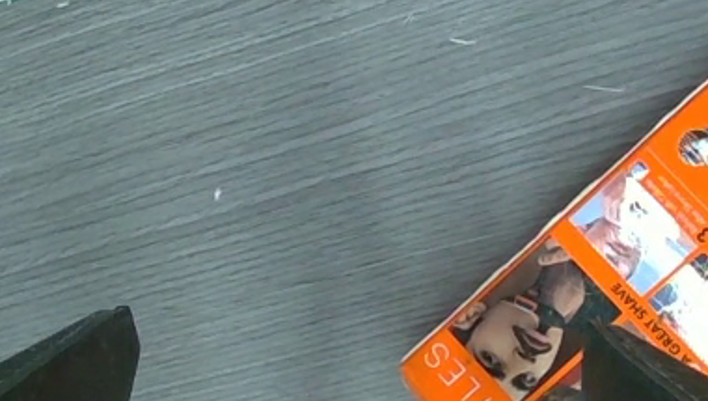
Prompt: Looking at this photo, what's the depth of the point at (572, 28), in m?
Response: About 0.257 m.

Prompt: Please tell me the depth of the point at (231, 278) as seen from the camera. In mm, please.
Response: About 272 mm.

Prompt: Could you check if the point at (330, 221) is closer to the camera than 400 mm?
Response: Yep.

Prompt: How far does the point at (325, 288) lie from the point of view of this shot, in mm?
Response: About 265 mm.

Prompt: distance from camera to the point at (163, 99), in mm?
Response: About 283 mm.

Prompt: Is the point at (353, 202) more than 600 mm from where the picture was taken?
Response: Nope.

